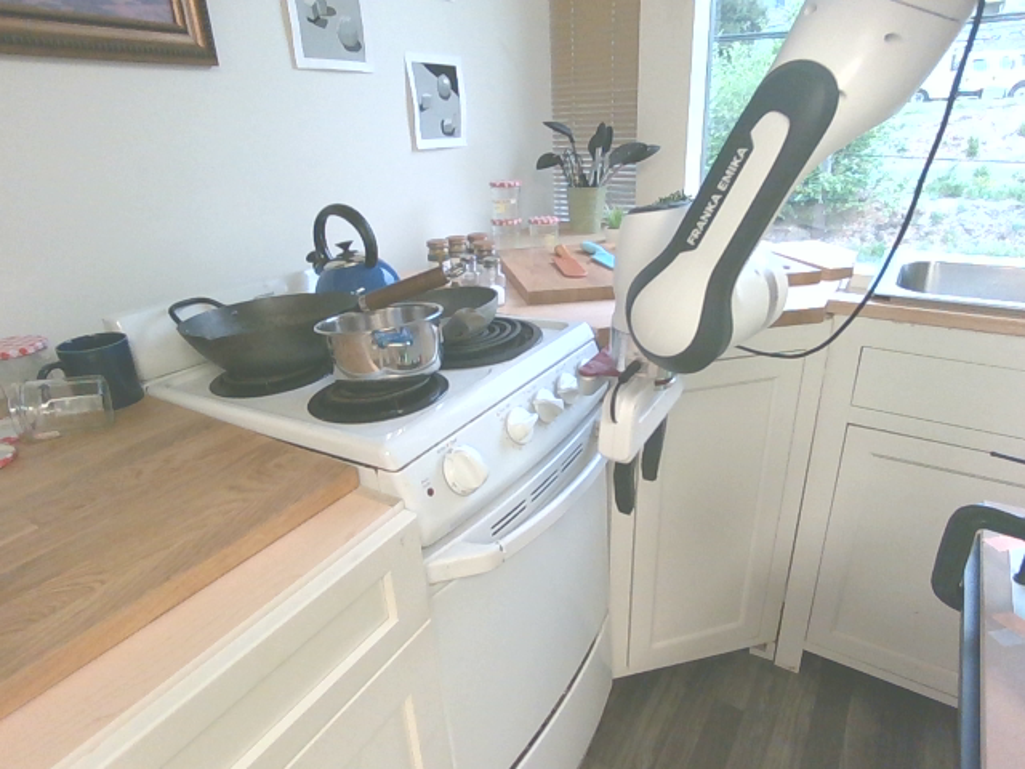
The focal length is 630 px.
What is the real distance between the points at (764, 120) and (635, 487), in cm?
40.5
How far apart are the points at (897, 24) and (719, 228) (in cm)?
16.8
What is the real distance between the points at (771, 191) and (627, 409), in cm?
25.1
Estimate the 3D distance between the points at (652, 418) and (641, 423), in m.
0.040
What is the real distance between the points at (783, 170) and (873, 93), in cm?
7.6
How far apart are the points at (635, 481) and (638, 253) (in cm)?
25.4
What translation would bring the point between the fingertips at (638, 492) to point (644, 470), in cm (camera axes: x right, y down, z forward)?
1.4, -2.3, 3.1
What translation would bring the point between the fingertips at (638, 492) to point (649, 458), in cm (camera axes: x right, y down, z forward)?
1.8, -3.9, 2.2
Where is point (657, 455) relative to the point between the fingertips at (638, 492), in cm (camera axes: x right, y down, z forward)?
2.7, -4.4, 1.4
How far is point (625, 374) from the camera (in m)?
0.644
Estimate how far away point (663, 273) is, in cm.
52.3
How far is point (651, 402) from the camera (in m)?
0.695
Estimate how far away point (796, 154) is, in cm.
44.8
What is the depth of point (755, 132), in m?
0.461
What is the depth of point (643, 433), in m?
0.678
